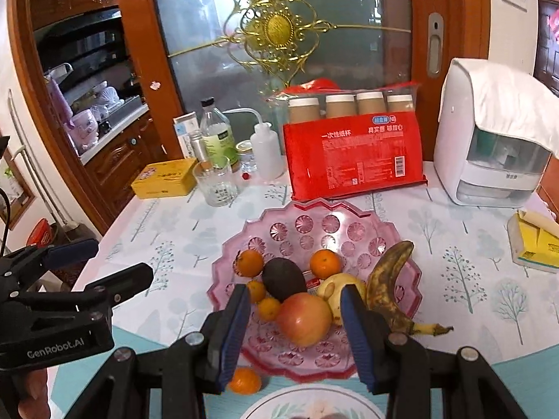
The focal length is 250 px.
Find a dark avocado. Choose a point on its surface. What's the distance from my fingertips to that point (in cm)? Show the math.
Where the fingertips would meet: pixel (297, 293), depth ≈ 12.9 cm
Dark avocado: pixel (281, 278), depth ≈ 32.7 cm
Ahead = object depth − fingertip depth = 32.7 − 12.9 = 19.8 cm
Right of the fingertips ≈ -1.9 cm
Down from the fingertips ≈ 3.5 cm
Distance = √(ahead² + right² + down²) = √(19.8² + (-1.9)² + 3.5²) = 20.2 cm
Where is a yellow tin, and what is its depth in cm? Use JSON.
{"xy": [164, 178], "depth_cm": 56.3}
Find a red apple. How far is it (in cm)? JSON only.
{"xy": [304, 319], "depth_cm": 26.5}
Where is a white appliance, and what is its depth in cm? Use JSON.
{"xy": [495, 147], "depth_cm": 33.6}
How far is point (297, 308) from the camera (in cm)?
27.2
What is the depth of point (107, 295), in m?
0.106
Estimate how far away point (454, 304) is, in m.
0.317
